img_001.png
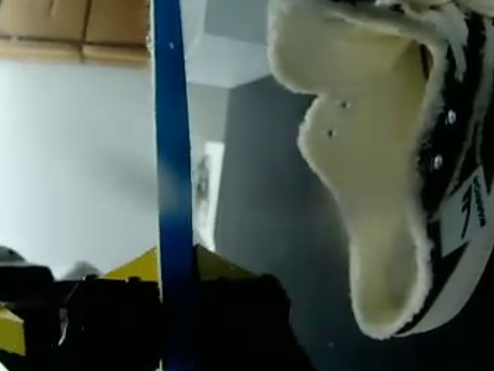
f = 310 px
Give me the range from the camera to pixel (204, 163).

150.3 cm

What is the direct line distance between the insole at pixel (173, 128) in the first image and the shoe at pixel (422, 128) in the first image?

8.4 cm

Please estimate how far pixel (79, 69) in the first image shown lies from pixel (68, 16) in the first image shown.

27.7 cm

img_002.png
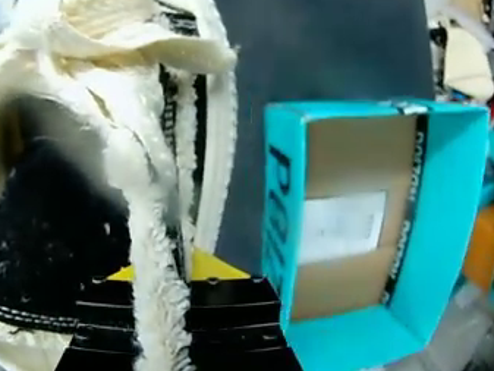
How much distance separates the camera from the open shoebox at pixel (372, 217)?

50.3 cm

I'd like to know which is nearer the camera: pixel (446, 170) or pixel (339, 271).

pixel (446, 170)

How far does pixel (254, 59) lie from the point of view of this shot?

40.1 cm

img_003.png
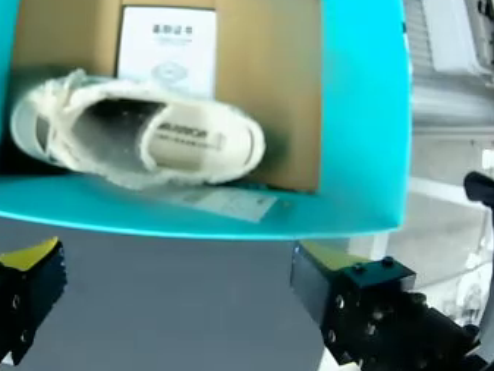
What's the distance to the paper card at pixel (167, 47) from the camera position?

31.5 cm

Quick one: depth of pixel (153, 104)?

27.4 cm

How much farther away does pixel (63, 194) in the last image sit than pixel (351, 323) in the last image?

15.0 cm

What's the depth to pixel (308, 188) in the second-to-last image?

46.8 cm

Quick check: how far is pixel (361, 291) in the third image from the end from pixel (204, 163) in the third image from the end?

135.8 cm

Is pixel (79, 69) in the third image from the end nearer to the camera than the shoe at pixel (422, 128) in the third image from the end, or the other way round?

the shoe at pixel (422, 128) in the third image from the end

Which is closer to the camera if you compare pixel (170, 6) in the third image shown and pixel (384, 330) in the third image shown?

pixel (384, 330) in the third image shown

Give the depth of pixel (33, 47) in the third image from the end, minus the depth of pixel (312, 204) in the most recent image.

79.1 cm

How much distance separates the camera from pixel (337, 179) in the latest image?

33.6 cm

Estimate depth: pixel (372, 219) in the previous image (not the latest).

50.4 cm

